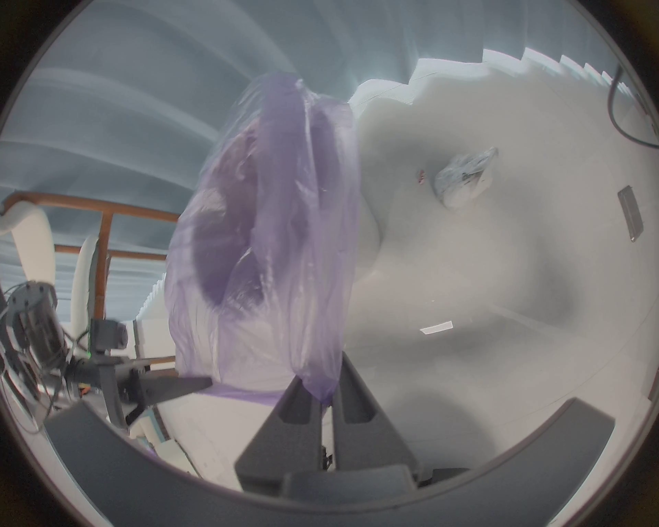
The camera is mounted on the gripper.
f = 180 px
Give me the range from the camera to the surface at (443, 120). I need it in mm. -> About 266 mm.
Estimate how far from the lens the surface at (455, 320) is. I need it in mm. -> About 233 mm.
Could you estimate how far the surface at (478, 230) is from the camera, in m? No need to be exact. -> About 0.23 m.
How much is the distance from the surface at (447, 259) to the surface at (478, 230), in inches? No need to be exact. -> About 3 in.
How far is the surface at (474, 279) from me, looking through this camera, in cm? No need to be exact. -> About 23 cm.
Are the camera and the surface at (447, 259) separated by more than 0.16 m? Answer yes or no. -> Yes.
